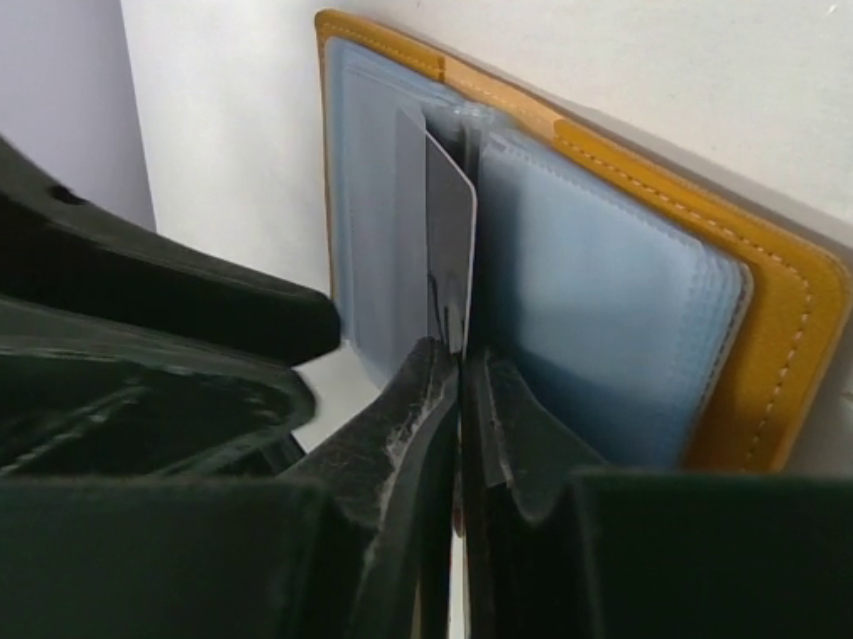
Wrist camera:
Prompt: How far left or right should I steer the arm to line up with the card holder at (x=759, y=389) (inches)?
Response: 1.7 inches to the right to line up with the card holder at (x=759, y=389).

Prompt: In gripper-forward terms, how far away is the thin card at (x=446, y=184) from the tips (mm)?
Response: 28 millimeters forward.

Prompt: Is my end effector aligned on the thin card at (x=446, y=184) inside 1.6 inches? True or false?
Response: true

